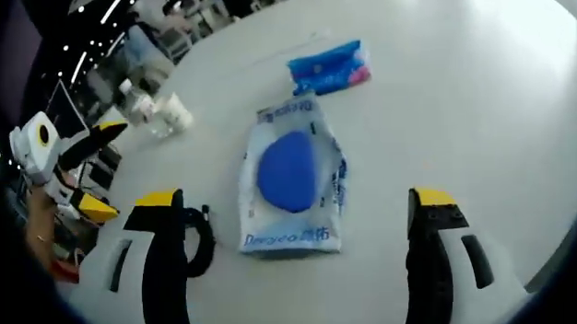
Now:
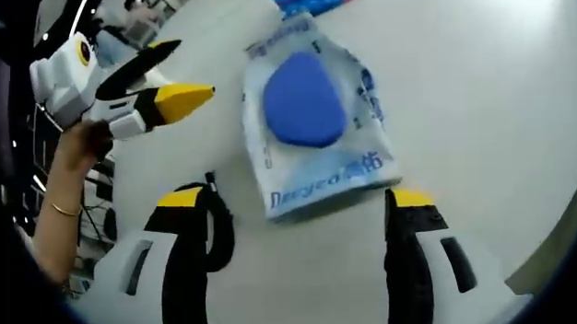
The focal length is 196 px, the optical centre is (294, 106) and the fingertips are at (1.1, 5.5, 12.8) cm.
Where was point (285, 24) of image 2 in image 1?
[293, 99]
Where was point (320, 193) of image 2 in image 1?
[279, 245]
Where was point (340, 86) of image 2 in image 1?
[320, 168]
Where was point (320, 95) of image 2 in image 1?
[302, 172]
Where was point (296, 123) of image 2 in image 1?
[278, 190]
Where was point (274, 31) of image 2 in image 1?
[283, 104]
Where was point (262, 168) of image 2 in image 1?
[245, 216]
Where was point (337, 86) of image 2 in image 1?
[318, 167]
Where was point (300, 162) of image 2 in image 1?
[274, 219]
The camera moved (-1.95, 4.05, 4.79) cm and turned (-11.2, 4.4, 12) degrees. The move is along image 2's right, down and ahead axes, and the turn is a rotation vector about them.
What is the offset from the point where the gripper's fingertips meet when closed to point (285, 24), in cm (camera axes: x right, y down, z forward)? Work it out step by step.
Match in image 1: (293, 99)
Lens distortion: too large to triangulate
Estimated depth ~ 22.6 cm
Right of the camera ~ -1.1 cm
Down from the camera ~ -10.1 cm
Offset = (right, down, depth) - fingertips = (-1.1, -10.1, 22.6) - (1.1, 5.5, 12.8) = (-2.2, -15.6, 9.8) cm
Between the fingers? no
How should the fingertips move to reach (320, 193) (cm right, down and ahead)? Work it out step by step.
Match in image 1: (279, 245)
Lens distortion: significant, but it mostly cancels in the depth
Corrected for the turn = (279, 245) rotated by (11.2, -4.4, -12) degrees = (289, 196)
Disparity in x = 289 - 320 = -31 px
Pixels from centre = 289 - 294 = -5 px
Depth = (focal length * move right - pixels from centre * move ahead) / disparity = (196 * (-1.95) - (-5) * 4.79) / (-31) = (-382.2 - (-23.95)) / (-31) = -358.25 / (-31) = 11.6 cm
Right of the camera ~ 1.7 cm
Down from the camera ~ 5.5 cm
Offset = (right, down, depth) - fingertips = (1.7, 5.5, 11.6) - (1.1, 5.5, 12.8) = (0.6, 0.0, -1.2) cm
Between the fingers? yes
